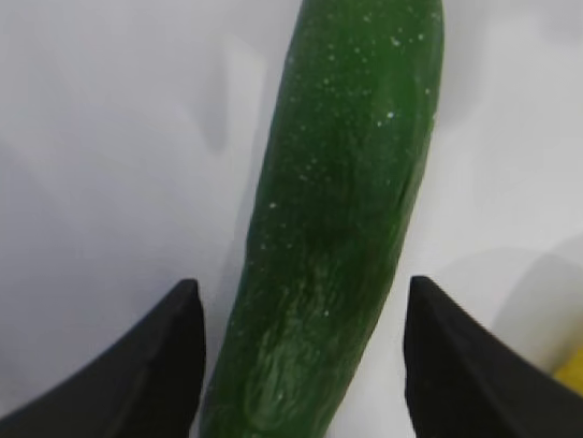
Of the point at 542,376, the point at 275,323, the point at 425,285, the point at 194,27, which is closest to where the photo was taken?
the point at 542,376

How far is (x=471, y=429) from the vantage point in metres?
0.08

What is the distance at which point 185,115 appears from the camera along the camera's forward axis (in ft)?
0.59

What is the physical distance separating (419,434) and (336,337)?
3.9cm

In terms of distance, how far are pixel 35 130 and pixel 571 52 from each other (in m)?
0.18

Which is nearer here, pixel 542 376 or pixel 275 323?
pixel 542 376

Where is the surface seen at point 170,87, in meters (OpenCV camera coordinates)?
(-0.041, -0.045, 0.179)

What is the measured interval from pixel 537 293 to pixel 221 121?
11.7cm

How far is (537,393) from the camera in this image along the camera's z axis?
0.07 m

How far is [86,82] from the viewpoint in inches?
7.30

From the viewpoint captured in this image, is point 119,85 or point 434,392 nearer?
point 434,392

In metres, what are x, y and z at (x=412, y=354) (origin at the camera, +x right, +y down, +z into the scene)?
(0.025, 0.028, 0.108)

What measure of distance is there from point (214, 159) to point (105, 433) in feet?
0.41

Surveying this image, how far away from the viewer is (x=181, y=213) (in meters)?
0.19

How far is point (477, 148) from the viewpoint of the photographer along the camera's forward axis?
16.3 centimetres

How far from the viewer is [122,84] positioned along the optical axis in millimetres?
183

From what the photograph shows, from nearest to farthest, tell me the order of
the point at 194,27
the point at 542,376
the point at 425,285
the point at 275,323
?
the point at 542,376, the point at 425,285, the point at 275,323, the point at 194,27

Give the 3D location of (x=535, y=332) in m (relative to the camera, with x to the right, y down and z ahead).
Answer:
(0.079, 0.037, 0.172)

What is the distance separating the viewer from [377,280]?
0.14 m

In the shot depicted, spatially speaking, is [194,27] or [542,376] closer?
[542,376]

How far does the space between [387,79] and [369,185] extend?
2.6 centimetres

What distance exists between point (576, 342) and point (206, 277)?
0.12 m

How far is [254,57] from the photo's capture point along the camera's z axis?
17.0 cm
